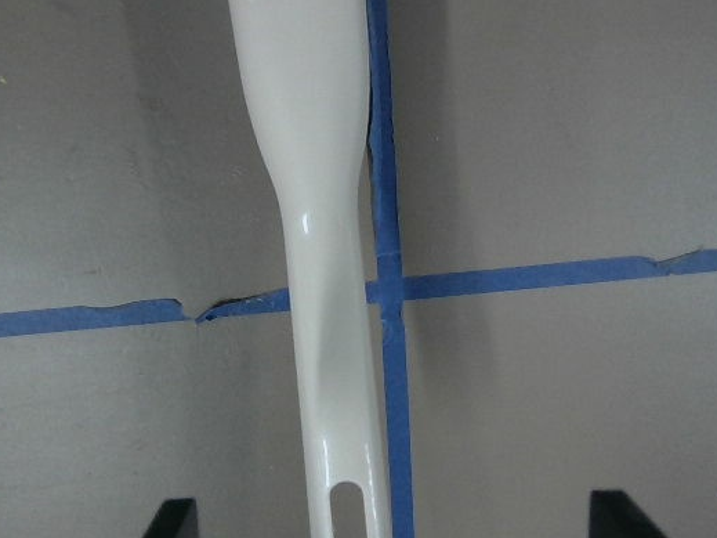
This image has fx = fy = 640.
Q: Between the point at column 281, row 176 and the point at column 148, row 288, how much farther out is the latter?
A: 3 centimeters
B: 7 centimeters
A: B
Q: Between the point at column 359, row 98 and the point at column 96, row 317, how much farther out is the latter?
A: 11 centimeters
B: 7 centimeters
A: B
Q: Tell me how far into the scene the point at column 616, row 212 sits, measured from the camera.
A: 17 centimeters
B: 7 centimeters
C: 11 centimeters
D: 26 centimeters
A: D
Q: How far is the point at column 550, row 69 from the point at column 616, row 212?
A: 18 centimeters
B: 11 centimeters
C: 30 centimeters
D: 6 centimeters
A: D
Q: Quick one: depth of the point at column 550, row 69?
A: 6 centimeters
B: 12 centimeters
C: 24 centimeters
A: C
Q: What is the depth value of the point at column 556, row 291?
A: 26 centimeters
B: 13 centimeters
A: A
